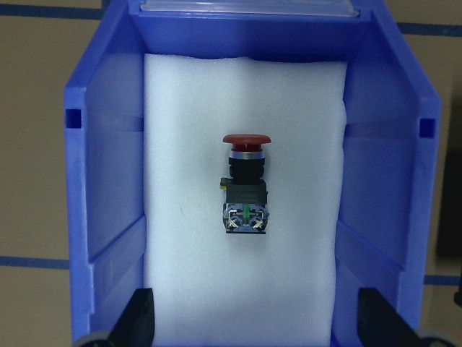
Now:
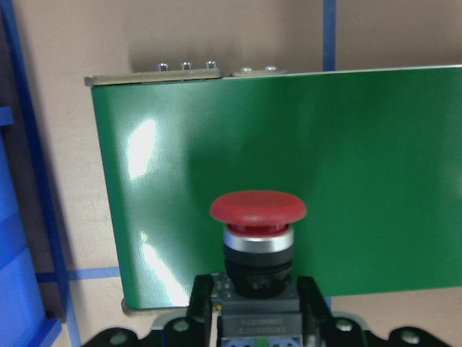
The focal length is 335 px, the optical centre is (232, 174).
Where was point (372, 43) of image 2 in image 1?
out of view
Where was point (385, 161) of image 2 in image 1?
out of view
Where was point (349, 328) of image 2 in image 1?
on the gripper
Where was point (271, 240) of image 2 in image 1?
moved
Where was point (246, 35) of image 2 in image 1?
out of view
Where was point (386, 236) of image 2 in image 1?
out of view
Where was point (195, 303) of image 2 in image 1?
on the gripper
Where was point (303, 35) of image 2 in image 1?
out of view
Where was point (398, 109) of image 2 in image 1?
out of view
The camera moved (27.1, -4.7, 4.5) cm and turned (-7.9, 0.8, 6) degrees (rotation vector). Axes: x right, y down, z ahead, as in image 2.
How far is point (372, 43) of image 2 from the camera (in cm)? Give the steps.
In image 1: out of view, so can't triangulate
Depth ≈ 26.2 cm
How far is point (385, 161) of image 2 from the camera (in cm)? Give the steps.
In image 1: out of view, so can't triangulate
Depth ≈ 21.6 cm
